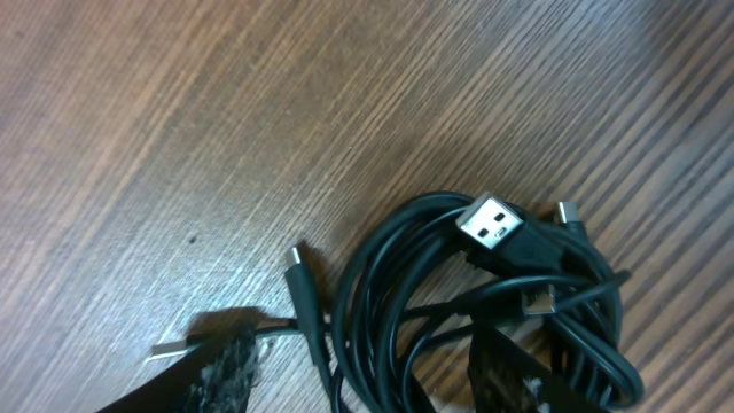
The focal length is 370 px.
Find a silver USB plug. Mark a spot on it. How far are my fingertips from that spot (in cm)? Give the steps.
Where the fingertips would meet: pixel (364, 339), depth ≈ 9.5 cm
Silver USB plug: pixel (487, 221), depth ≈ 10.2 cm
Forward = object depth - fingertip depth = 10.2 - 9.5 = 0.7 cm
Right of the fingertips ≈ 3.4 cm
Down from the fingertips ≈ -3.0 cm
Total distance = √(forward² + right² + down²) = √(0.7² + 3.4² + (-3.0)²) = 4.6 cm
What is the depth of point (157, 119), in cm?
13.8
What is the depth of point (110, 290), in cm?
14.5
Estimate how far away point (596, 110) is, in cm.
12.8
